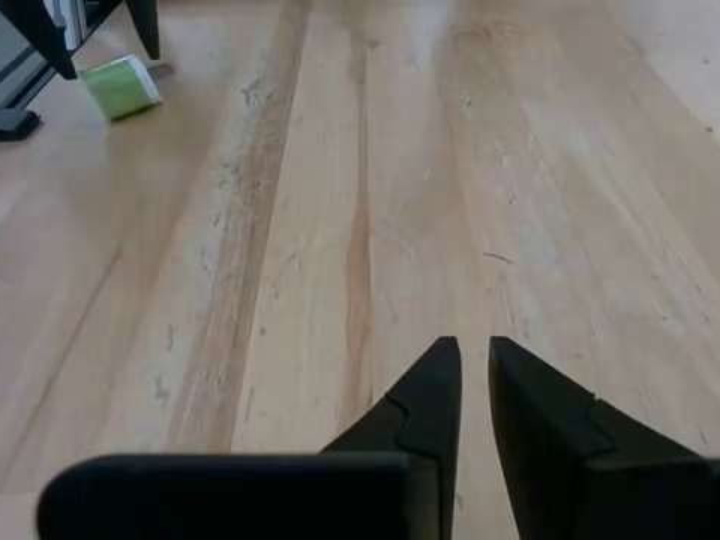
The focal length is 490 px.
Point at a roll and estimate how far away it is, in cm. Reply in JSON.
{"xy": [125, 84], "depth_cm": 29.9}
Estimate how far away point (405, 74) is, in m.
0.33
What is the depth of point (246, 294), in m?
0.20
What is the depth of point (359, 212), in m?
0.24
